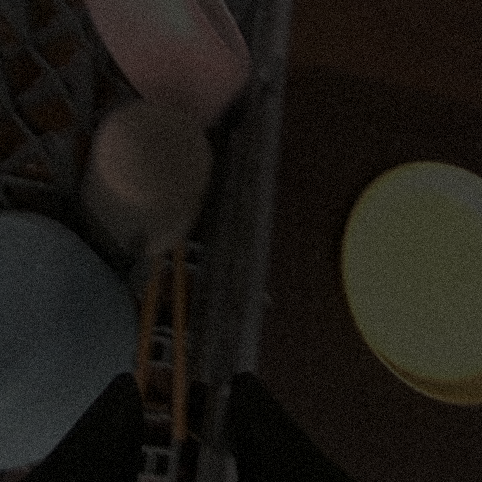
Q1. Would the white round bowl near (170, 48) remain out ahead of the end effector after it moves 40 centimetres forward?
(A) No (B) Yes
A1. A

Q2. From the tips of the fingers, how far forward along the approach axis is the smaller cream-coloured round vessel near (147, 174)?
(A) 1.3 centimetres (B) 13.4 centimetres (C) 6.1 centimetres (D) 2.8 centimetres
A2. B

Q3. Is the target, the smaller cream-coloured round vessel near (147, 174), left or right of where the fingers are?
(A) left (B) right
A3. A

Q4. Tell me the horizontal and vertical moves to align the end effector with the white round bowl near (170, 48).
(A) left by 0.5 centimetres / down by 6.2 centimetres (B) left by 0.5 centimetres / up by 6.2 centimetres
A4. B

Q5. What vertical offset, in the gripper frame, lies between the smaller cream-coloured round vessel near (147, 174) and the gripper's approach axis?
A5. Up by 0.8 centimetres

